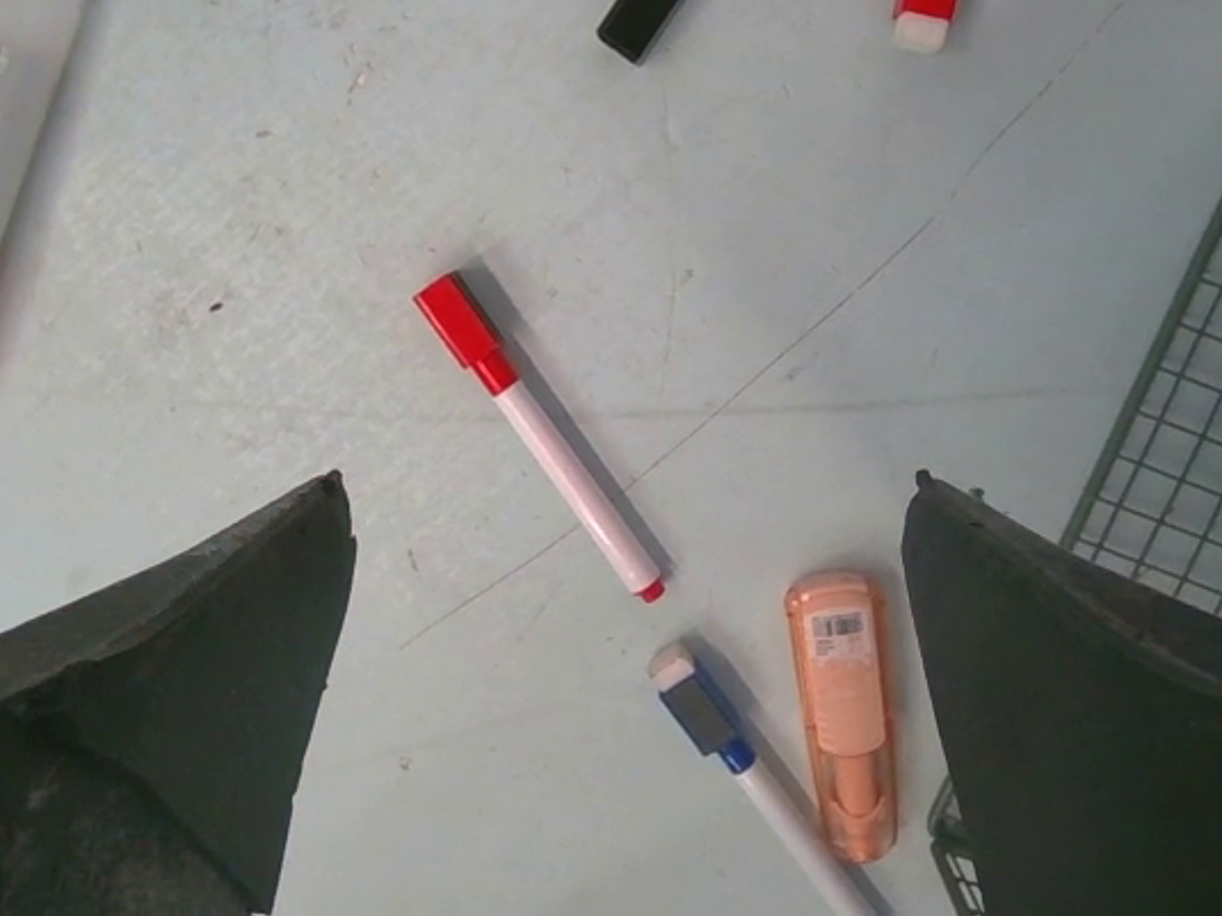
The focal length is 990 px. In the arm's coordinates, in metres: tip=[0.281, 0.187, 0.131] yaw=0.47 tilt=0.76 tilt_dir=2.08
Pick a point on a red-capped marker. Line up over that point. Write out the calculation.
Red-capped marker: pixel (448, 309)
Where the gripper would land: (644, 386)
Gap right in the picture ≈ -0.050 m
Gap up in the picture ≈ 0.022 m
Picture right, in the arm's axes = (cos(yaw), sin(yaw)) = (cos(0.47), sin(0.47)) = (0.892, 0.453)
Picture up, in the arm's axes = (-sin(yaw), cos(yaw)) = (-0.453, 0.892)
Move = gap right * picture right + gap up * picture up = -0.050 * (0.892, 0.453) + 0.022 * (-0.453, 0.892) = (-0.055, -0.003) m
New position = tip + move = (0.281, 0.187) + (-0.055, -0.003) = (0.226, 0.184) m
Distance to move = sqrt((-0.055)^2 + (-0.003)^2) = 0.055 m
Lined up already (within 0.02 m)? 0.055 >= 0.02, so no
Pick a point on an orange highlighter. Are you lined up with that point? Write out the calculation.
Orange highlighter: pixel (832, 601)
Where the gripper would land: (644, 386)
Gap right in the picture ≈ 0.051 m
Gap up in the picture ≈ -0.056 m
Picture right, in the arm's axes = (cos(yaw), sin(yaw)) = (cos(0.47), sin(0.47)) = (0.892, 0.453)
Picture up, in the arm's axes = (-sin(yaw), cos(yaw)) = (-0.453, 0.892)
Move = gap right * picture right + gap up * picture up = 0.051 * (0.892, 0.453) + (-0.056) * (-0.453, 0.892) = (0.071, -0.027) m
New position = tip + move = (0.281, 0.187) + (0.071, -0.027) = (0.352, 0.160) m
Distance to move = sqrt(0.071^2 + (-0.027)^2) = 0.076 m
Lined up (within 0.02 m)? 0.076 >= 0.02, so no
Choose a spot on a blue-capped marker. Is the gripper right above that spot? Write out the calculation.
Blue-capped marker: pixel (690, 697)
Where the gripper would land: (644, 386)
Gap right in the picture ≈ 0.014 m
Gap up in the picture ≈ -0.085 m
Picture right, in the arm's axes = (cos(yaw), sin(yaw)) = (cos(0.47), sin(0.47)) = (0.892, 0.453)
Picture up, in the arm's axes = (-sin(yaw), cos(yaw)) = (-0.453, 0.892)
Move = gap right * picture right + gap up * picture up = 0.014 * (0.892, 0.453) + (-0.085) * (-0.453, 0.892) = (0.051, -0.069) m
New position = tip + move = (0.281, 0.187) + (0.051, -0.069) = (0.332, 0.118) m
Distance to move = sqrt(0.051^2 + (-0.069)^2) = 0.086 m
Lined up (within 0.02 m)? 0.086 >= 0.02, so no
